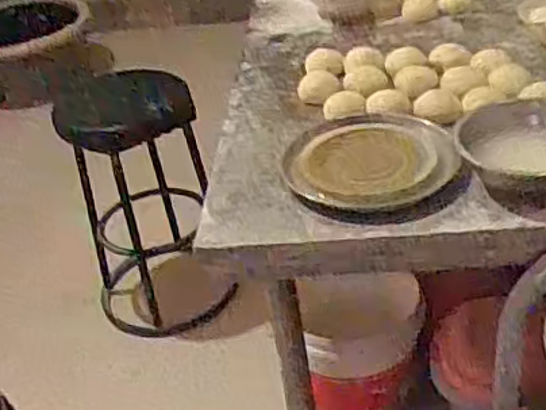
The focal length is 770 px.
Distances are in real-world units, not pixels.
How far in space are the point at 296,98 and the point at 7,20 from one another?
5.796ft

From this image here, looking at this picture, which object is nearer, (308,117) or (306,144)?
(306,144)

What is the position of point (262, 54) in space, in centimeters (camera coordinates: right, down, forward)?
(-1.8, -26.3, 135.3)

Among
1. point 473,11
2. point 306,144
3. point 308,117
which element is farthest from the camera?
point 473,11

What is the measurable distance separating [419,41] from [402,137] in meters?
0.245

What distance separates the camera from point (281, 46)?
4.531 ft

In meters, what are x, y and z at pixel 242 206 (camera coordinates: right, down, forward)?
(-0.039, 0.002, 1.001)

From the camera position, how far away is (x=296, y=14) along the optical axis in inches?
59.22

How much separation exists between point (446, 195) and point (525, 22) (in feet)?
1.590

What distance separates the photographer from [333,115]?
3.784ft

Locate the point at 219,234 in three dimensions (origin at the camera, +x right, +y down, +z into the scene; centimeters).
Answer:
(-6.4, 3.6, 92.7)

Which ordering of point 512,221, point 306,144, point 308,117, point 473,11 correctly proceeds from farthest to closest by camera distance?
point 473,11 > point 308,117 > point 306,144 > point 512,221

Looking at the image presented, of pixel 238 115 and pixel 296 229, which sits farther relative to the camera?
pixel 238 115

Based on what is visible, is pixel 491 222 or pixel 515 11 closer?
pixel 491 222

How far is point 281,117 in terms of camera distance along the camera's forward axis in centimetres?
118.9

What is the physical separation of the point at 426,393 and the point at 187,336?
73.5cm

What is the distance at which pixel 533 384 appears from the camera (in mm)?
1161

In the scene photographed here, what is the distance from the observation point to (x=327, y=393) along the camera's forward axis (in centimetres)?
135.5

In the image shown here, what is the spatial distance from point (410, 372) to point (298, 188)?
17.63 inches

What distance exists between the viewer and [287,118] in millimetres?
1192

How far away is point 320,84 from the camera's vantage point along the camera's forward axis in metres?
1.223

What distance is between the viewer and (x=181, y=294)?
6.019ft

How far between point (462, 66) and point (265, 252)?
477mm
